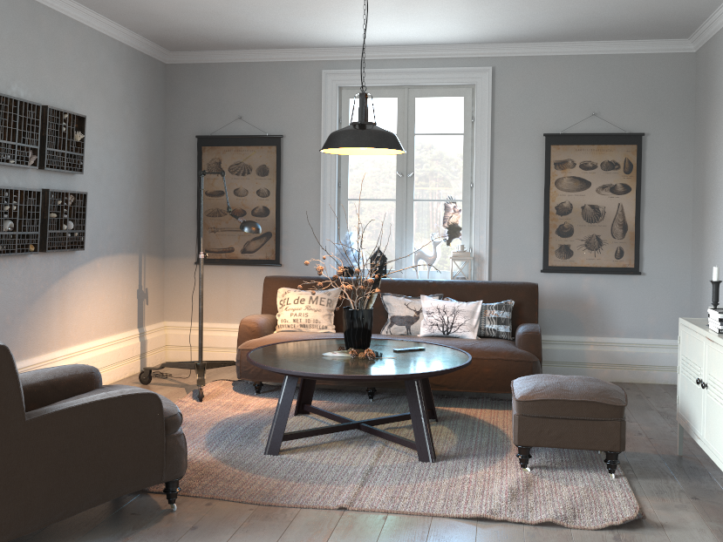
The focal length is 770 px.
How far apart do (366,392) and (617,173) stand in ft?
8.73

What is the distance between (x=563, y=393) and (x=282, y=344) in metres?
1.81

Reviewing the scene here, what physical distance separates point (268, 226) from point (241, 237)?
0.27 meters

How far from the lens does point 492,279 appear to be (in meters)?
6.43

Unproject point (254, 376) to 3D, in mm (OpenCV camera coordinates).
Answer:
(-750, 734, 5455)

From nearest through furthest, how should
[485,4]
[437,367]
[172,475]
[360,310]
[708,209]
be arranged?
[172,475], [437,367], [360,310], [485,4], [708,209]

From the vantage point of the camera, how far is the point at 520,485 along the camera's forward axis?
3636 mm

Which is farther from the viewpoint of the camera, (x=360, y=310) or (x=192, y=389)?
(x=192, y=389)

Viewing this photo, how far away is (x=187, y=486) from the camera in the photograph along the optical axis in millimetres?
3650

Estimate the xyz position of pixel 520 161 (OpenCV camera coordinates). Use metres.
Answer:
(1.31, -0.90, 6.33)

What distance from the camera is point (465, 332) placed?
5.53 m

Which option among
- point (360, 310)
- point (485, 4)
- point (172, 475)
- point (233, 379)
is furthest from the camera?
point (233, 379)

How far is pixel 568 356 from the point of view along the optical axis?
6.31 metres

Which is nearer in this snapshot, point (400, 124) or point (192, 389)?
point (192, 389)

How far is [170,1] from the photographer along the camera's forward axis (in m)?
5.20

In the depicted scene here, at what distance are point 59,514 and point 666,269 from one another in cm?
489

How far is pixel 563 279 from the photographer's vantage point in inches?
249

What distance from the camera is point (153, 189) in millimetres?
6676

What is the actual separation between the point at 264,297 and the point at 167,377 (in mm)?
1012

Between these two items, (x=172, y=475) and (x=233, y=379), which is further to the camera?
(x=233, y=379)

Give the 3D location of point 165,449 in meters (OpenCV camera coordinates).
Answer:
(-0.81, 0.74, 3.25)

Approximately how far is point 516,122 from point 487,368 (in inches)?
88.7

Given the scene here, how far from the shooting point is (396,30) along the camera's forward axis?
589cm
